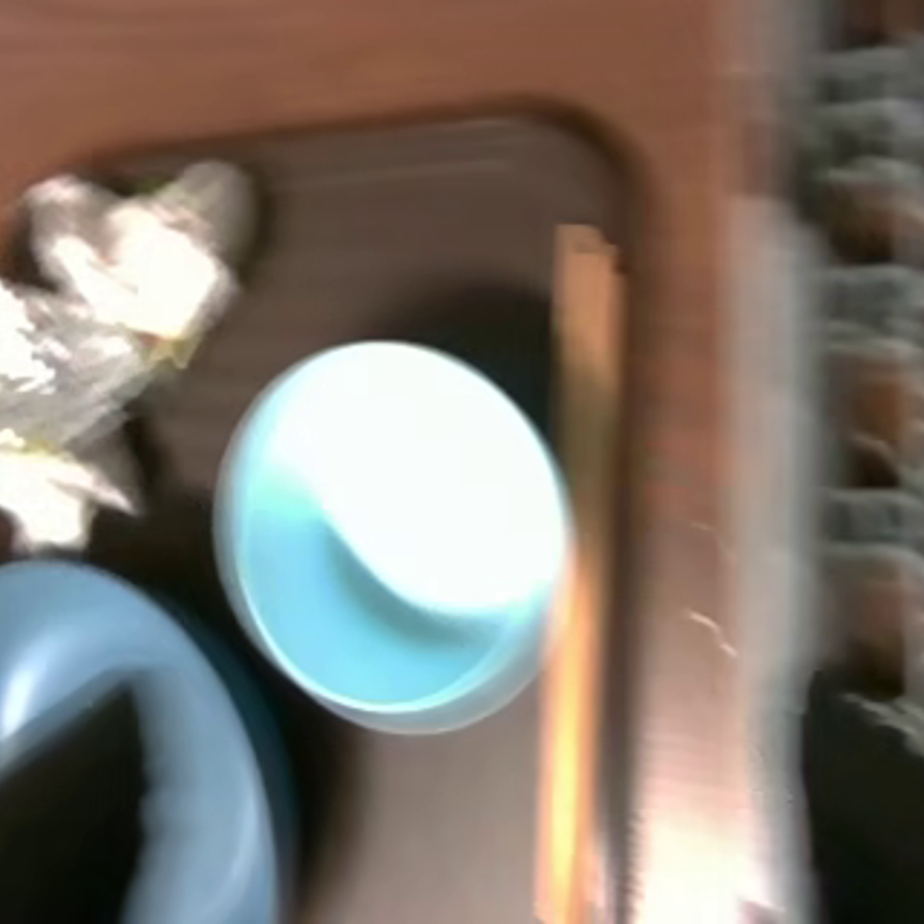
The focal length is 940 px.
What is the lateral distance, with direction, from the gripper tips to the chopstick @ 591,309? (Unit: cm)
4.6 centimetres right
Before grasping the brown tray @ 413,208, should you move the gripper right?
No
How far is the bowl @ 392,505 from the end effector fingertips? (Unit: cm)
24.9 centimetres
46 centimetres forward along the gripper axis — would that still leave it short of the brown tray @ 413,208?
No
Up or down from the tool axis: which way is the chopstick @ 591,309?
Down
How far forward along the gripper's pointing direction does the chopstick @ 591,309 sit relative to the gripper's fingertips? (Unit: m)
0.235 metres
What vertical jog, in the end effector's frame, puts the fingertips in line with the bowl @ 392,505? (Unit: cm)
10.6 centimetres down
